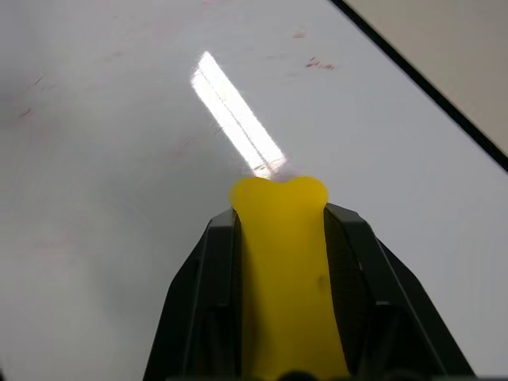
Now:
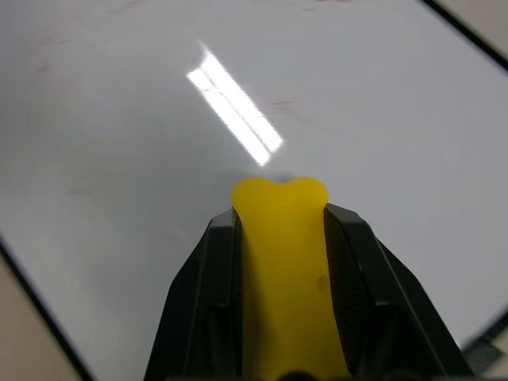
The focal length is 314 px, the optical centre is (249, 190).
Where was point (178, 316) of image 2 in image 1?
on the gripper
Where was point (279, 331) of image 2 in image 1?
moved
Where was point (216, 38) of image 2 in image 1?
[179, 77]
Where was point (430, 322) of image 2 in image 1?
on the gripper
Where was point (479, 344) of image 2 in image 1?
out of view
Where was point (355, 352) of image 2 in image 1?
on the gripper
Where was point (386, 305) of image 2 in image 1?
on the gripper
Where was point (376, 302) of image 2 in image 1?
on the gripper
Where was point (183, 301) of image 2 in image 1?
on the gripper
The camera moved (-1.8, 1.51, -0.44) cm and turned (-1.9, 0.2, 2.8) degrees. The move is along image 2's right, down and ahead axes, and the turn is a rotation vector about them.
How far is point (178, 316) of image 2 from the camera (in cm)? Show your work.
In image 1: it moves with the camera, so can't triangulate
Depth by eye ≈ 6.2 cm
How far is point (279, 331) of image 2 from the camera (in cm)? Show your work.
In image 1: it moved, so can't triangulate
Depth by eye ≈ 8.7 cm
